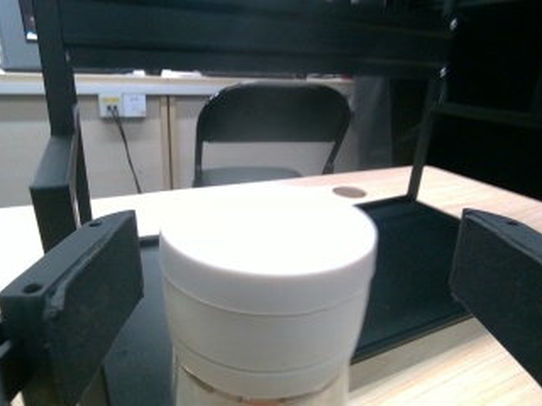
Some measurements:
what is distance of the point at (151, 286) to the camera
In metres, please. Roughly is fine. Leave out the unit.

0.31

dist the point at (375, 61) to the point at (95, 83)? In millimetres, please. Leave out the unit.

1227

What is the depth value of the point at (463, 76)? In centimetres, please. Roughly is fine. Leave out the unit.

142

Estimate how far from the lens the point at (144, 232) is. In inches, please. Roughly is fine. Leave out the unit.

17

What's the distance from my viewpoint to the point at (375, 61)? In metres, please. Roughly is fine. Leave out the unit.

0.43

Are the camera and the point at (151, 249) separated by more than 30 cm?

yep

